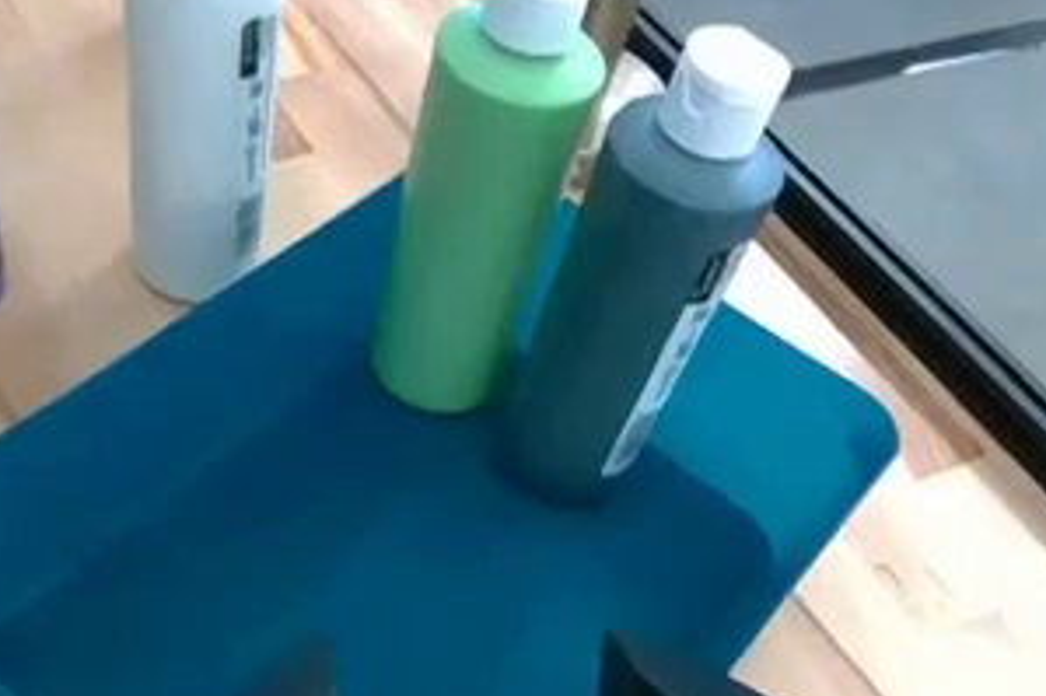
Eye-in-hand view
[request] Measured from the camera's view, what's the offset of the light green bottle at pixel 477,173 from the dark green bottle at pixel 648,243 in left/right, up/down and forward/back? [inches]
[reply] left 1.7, up 1.0, forward 1.0
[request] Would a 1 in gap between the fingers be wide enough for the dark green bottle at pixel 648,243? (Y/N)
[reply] N
